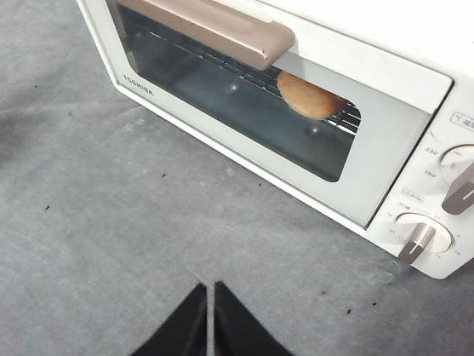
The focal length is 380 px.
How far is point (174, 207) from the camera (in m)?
0.379
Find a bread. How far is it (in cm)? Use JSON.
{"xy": [314, 102], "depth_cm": 27.7}
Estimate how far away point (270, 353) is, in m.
0.080
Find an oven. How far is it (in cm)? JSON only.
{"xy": [206, 63], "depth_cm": 43.4}
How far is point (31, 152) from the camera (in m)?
0.430
